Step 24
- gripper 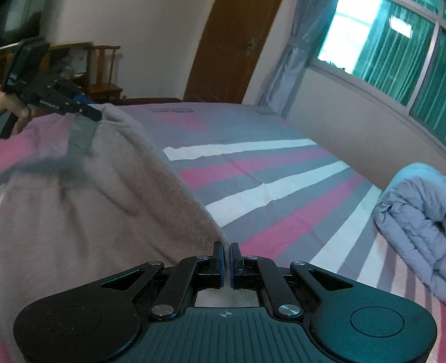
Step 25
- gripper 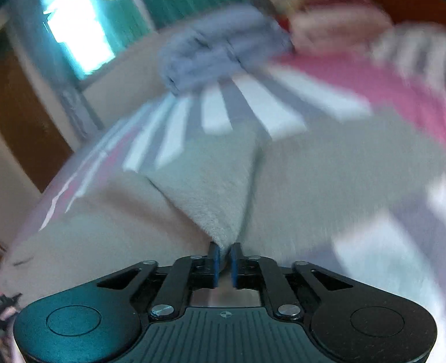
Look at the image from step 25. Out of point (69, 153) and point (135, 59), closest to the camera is point (135, 59).
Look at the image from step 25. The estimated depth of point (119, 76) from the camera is 1.48 metres.
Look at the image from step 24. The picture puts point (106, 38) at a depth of 1.40 metres.
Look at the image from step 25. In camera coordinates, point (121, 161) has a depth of 0.53 metres.
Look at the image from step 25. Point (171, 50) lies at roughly 0.75 metres from the camera.
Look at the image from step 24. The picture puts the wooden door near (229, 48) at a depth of 1.74 metres.
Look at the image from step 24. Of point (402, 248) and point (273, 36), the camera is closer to point (402, 248).
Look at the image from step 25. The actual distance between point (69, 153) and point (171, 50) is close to 1.63 metres.
